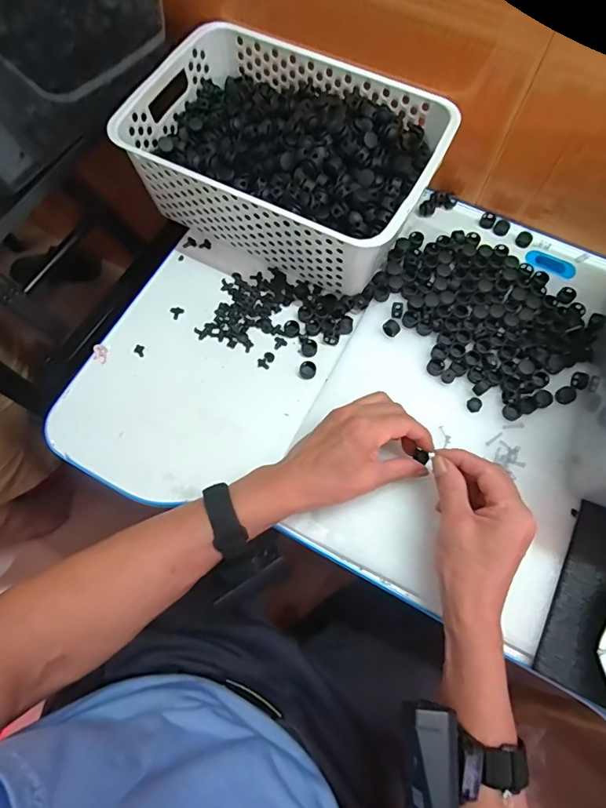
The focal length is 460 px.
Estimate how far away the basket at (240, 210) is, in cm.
50.3
